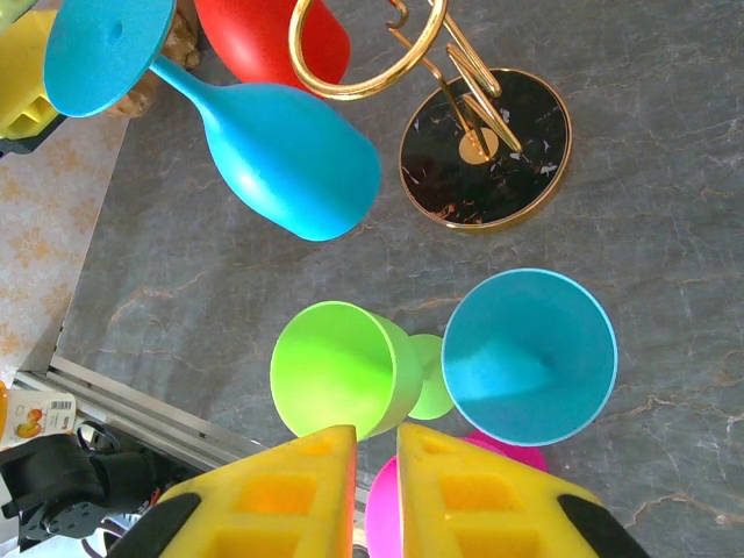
Prompt: Which way in the image should the green cup located at (347, 366) be dragged so it ends up nearer the blue cup located at (530, 345), right or left?
1) right
2) left
Response: 1)

Prompt: Which direction, as seen by the camera, would carry the green cup located at (347, 366) away from the blue cup located at (530, 345) rather than toward it: left or right?
1) right
2) left
Response: 2)

